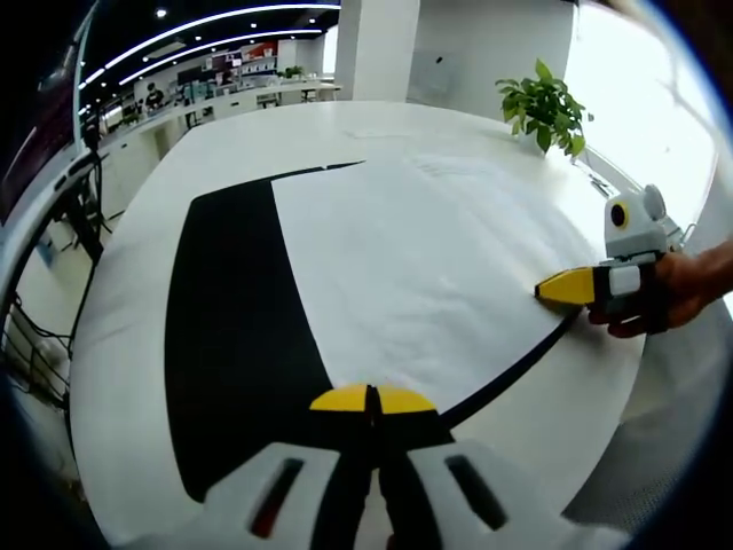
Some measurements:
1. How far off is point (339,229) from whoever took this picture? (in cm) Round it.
Close to 21cm.
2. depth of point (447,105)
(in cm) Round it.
Point (447,105) sits about 247cm away.
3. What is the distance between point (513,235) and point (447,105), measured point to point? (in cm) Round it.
Approximately 324cm.
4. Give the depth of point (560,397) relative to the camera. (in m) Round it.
0.12m from the camera.
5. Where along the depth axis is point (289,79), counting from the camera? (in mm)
Somewhere near 3632mm.
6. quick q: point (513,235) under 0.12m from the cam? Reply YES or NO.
NO
